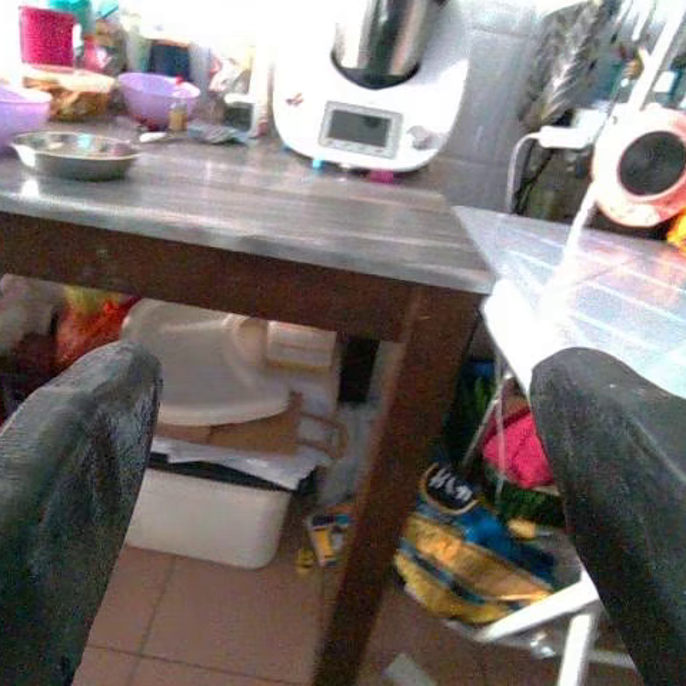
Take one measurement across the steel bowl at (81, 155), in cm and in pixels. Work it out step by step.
Actual size ≈ 11.9 cm
Edges: (17, 151), (133, 160)
Size in pixels = sqrt((133 - 17)^2 + (160 - 151)^2) = 116 px
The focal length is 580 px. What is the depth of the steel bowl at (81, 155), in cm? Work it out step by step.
Distance from the camera = focal length * actual size / size in pixels = 580 * 11.9 / 116 = 59.5 cm
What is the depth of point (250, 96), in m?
1.04
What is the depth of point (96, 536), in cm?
7.4
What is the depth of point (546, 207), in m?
1.04
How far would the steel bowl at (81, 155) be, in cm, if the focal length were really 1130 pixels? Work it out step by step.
Distance from the camera = focal length * actual size / size in pixels = 1130 * 11.9 / 116 = 115.9 cm
